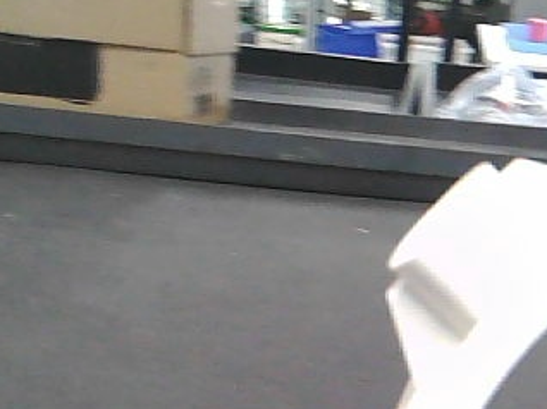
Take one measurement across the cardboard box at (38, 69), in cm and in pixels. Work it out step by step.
Actual size ≈ 8.2 cm
Edge pixels: (35, 105), (42, 40)
Size in pixels = sqrt((42 - 35)^2 + (105 - 40)^2) = 65 px
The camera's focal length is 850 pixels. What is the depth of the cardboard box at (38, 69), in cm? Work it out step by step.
Distance = focal length * actual size / size in pixels = 850 * 8.2 / 65 = 107.2 cm
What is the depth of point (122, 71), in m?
1.076
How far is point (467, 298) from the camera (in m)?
0.109
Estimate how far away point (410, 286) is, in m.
0.123
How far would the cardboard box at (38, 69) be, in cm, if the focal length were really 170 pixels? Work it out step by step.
Distance = focal length * actual size / size in pixels = 170 * 8.2 / 65 = 21.4 cm
